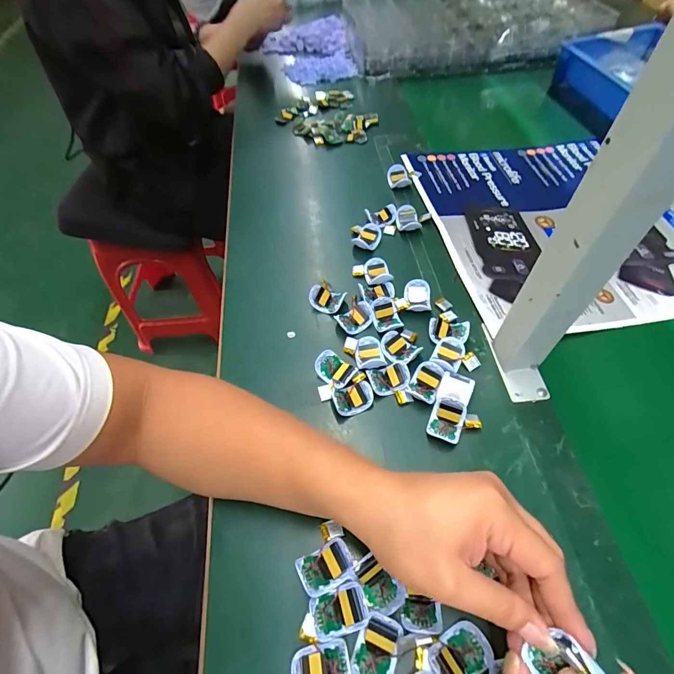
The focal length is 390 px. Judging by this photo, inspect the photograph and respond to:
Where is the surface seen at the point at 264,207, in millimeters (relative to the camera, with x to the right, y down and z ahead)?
(-119, -214, 637)

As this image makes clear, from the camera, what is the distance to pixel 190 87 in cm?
70.0

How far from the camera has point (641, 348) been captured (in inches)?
16.29

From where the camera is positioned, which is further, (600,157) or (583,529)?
(583,529)

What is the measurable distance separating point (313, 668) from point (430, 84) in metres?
0.95

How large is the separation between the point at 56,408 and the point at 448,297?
0.39m

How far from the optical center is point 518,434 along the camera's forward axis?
368 mm

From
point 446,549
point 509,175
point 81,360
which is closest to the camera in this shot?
point 446,549

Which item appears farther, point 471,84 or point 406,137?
point 471,84

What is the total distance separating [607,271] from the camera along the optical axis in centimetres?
27.8

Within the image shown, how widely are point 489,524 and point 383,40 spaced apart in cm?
89.3

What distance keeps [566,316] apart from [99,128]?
0.85 m

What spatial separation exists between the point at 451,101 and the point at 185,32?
592mm

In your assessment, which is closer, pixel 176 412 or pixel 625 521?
pixel 176 412

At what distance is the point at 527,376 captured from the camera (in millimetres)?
395

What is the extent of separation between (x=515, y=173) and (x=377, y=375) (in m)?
0.43

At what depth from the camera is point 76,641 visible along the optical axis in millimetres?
331

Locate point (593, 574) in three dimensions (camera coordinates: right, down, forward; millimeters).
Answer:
(201, 186, 303)

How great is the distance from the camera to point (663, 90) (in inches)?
7.58

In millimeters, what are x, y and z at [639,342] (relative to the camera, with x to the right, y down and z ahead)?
(329, 5, 420)

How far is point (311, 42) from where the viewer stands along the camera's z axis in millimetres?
869

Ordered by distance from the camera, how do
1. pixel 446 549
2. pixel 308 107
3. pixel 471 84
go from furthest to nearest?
pixel 471 84, pixel 308 107, pixel 446 549

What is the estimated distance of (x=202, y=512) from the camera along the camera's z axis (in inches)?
18.69
